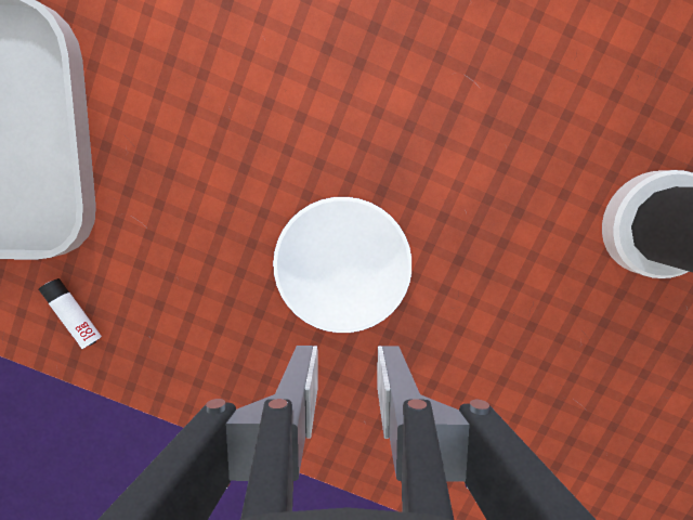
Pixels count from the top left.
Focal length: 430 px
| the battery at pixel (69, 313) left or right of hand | left |
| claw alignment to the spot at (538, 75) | right by 15.7 cm and up by 14.4 cm |
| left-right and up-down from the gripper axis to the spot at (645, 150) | right by 25.1 cm and up by 8.4 cm |
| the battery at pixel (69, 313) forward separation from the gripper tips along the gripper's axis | 22.6 cm |
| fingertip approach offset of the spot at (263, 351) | 23.9 cm |
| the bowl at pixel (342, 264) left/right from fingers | left by 0.5 cm |
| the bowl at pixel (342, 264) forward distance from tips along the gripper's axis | 23.5 cm |
